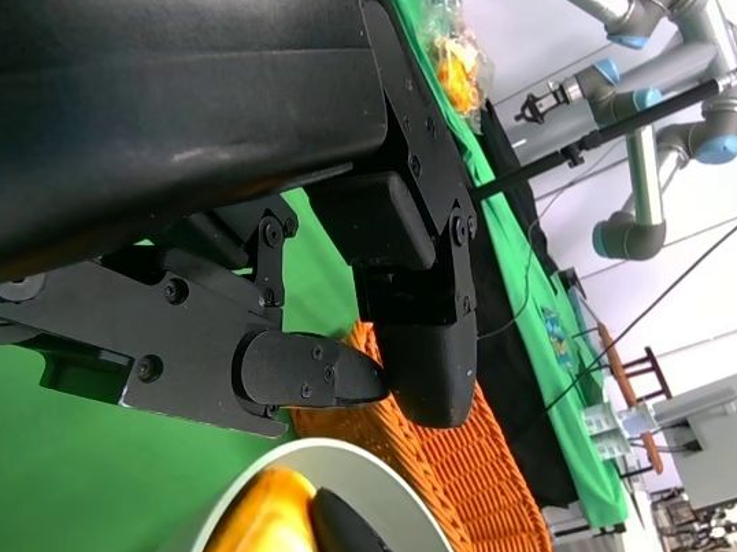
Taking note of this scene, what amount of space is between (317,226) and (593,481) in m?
0.762

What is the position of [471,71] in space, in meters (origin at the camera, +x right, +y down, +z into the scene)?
(0.188, -0.371, 0.981)

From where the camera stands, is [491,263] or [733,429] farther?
[733,429]

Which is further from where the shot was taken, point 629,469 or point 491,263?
point 629,469

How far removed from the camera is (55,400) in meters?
0.236

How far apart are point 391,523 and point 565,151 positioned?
0.711 m

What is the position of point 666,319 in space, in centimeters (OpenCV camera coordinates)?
(109.8, 16.1, 191.1)

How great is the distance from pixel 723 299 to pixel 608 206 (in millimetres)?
553

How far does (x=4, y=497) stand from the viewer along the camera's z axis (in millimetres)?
203

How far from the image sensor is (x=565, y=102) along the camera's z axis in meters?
1.352

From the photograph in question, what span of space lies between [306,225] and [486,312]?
53.0 cm

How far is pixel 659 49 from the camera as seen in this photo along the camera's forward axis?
1.483 meters

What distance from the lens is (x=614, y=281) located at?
1897mm

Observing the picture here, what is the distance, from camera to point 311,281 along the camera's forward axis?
0.474m

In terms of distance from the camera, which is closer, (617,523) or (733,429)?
(617,523)

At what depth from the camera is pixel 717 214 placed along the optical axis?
1.736 m

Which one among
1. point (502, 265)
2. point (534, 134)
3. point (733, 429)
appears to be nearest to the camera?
point (502, 265)

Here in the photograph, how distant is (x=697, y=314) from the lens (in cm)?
187.6

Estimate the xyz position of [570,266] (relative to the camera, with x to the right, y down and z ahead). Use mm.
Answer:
(729, -34, 1905)

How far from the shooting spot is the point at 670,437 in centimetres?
140.0

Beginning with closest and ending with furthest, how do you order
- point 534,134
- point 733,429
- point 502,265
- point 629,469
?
1. point 502,265
2. point 629,469
3. point 733,429
4. point 534,134

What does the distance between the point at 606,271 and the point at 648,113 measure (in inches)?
46.92

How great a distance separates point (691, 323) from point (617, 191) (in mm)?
589
